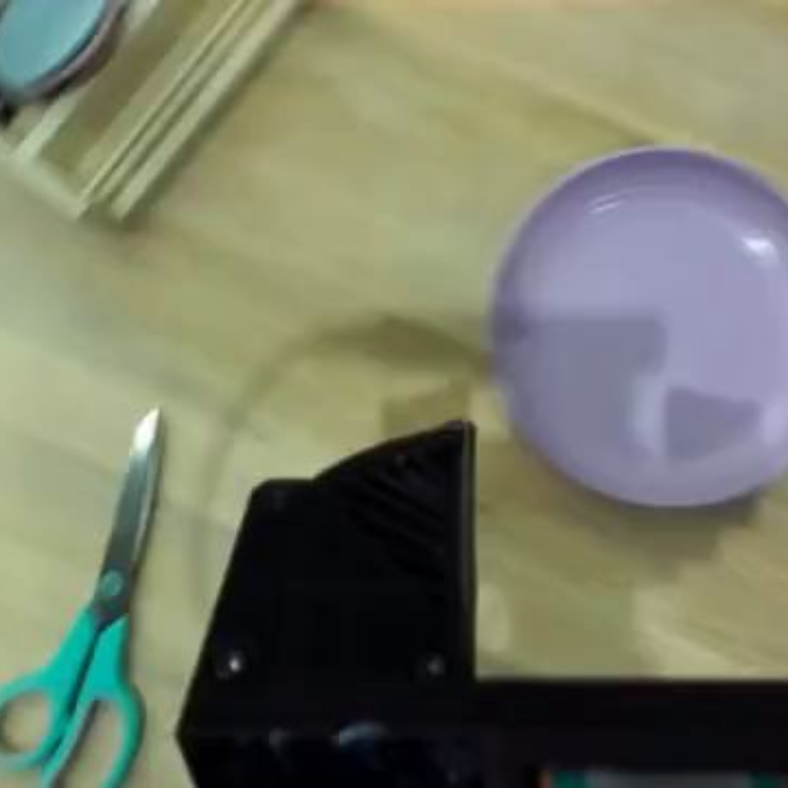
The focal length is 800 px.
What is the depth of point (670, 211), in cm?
41.7
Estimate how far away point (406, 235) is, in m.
0.430
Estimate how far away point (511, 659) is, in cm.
41.3
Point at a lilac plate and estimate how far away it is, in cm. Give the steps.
Position in the image: (670, 316)
Opposite edges: (668, 149), (668, 504)
Span in pixels = 504 - 149 = 355 px
Physical span ≈ 18.0 cm
Depth = focal length × physical span / span in pixels = 800 × 18.0 / 355 = 40.6 cm
